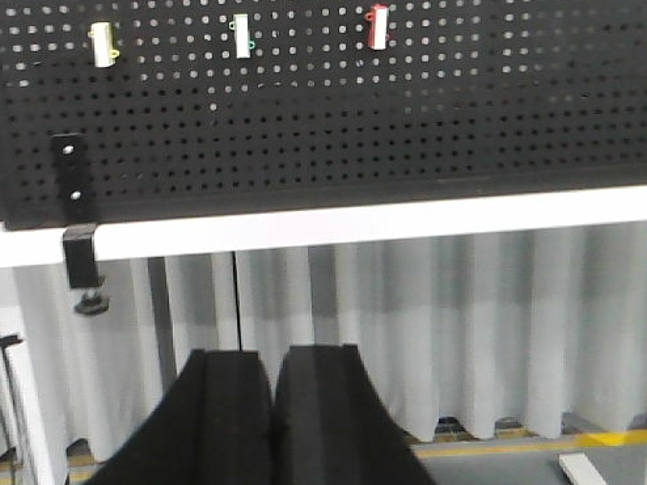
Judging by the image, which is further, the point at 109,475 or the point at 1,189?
the point at 1,189

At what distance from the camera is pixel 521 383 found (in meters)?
1.618

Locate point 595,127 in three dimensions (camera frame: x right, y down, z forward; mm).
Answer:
(270, -115, 671)

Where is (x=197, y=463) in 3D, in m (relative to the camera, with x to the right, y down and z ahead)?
(-0.017, 0.029, 0.086)

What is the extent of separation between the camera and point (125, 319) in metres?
1.433

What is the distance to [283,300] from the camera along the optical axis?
56.44 inches

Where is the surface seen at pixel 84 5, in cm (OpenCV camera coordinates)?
(-21.6, -21.4, 56.8)

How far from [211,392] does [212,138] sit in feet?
1.782

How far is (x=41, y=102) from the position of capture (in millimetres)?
590

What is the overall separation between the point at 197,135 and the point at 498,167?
0.305 metres

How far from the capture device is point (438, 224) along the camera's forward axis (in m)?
0.657

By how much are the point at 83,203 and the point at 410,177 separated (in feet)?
1.084

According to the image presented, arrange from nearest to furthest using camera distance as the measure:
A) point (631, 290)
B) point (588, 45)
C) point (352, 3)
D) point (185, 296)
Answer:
point (352, 3) → point (588, 45) → point (185, 296) → point (631, 290)

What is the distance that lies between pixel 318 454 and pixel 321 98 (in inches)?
22.07

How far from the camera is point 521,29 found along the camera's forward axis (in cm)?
62.9

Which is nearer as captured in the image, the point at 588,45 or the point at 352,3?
the point at 352,3

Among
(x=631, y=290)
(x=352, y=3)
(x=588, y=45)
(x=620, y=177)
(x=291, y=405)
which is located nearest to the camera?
(x=291, y=405)

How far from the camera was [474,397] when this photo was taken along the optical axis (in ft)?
5.179

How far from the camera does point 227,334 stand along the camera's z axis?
1429 millimetres

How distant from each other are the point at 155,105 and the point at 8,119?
0.455 ft

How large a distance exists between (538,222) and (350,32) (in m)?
0.267

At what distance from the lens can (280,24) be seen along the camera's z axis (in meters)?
0.596

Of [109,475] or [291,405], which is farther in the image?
[291,405]
